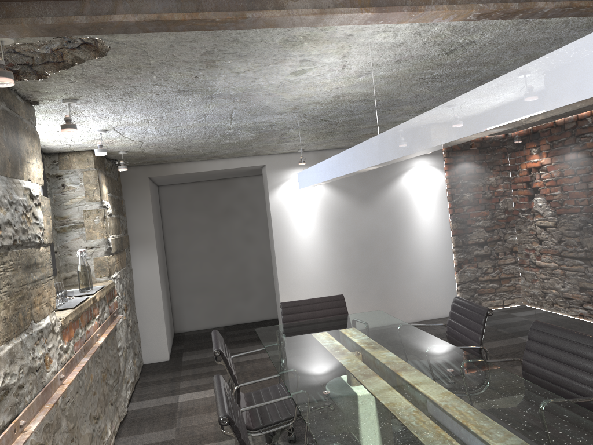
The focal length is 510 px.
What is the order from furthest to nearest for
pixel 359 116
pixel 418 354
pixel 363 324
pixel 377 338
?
pixel 359 116, pixel 363 324, pixel 377 338, pixel 418 354

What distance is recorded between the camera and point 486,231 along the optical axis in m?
5.50

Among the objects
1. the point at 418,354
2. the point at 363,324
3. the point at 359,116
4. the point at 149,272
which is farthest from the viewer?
the point at 149,272

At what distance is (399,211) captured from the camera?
6137 mm

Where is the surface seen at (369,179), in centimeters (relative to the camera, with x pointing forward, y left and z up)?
(606, -86, 50)

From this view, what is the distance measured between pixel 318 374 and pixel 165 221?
195 inches

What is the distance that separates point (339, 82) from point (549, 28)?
41.0 inches

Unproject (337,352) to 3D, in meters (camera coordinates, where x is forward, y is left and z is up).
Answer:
(2.73, -0.22, -0.69)

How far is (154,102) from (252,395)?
177cm

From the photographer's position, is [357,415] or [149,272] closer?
[357,415]

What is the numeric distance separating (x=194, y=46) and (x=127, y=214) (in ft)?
12.7

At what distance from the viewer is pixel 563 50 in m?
0.99

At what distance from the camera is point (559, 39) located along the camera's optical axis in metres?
2.43

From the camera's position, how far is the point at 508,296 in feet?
17.2

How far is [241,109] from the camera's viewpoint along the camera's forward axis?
3.24 meters

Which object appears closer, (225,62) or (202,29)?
(202,29)

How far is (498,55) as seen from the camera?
2585 millimetres

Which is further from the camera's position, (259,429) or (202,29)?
(259,429)

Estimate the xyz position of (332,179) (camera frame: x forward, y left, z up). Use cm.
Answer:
(281, -20, 23)

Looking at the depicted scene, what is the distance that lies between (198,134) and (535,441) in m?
3.14

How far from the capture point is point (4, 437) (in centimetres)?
170

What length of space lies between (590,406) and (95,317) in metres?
2.86

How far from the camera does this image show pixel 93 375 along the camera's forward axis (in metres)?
3.18
